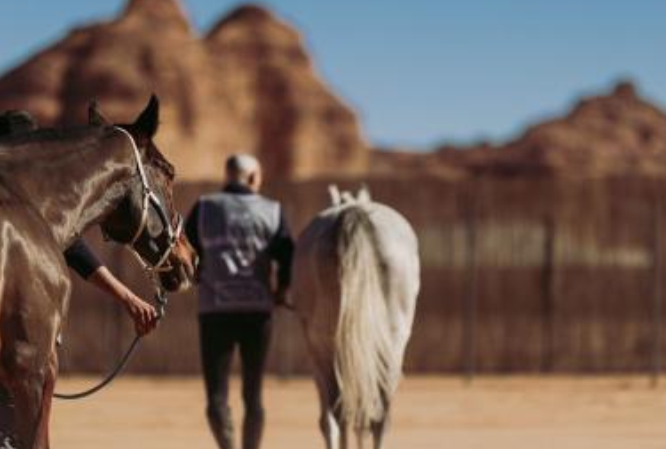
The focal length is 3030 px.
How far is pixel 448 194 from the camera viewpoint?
39324 millimetres

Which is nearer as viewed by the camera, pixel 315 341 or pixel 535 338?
pixel 315 341

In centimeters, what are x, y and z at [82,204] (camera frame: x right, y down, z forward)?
(-97, -8, 1172)

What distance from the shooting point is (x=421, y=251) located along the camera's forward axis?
3998cm

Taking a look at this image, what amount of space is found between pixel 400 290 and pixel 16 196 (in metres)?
6.29

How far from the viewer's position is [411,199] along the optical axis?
39.2 meters

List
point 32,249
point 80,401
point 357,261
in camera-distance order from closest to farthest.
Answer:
point 32,249, point 357,261, point 80,401

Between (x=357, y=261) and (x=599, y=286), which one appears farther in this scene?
(x=599, y=286)

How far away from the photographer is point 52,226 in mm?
11520

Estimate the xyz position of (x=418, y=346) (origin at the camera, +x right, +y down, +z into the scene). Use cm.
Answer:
(111, 160, 3949)

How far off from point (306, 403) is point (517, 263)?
308 inches

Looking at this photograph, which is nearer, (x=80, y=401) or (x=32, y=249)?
(x=32, y=249)

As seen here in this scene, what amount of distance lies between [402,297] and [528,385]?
20.1 m

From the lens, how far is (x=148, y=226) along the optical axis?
12231 millimetres

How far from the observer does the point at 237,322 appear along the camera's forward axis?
1788cm

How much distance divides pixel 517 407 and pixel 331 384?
14.8 meters

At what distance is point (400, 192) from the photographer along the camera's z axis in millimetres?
39300

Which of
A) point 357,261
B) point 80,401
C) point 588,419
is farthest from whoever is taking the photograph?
point 80,401

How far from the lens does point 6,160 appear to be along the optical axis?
1144cm

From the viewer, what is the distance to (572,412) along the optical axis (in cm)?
3033

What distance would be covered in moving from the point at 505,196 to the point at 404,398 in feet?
22.5

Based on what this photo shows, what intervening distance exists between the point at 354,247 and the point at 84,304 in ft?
76.3

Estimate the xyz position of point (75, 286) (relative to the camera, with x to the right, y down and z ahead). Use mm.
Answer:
(-3390, 819, 39899)
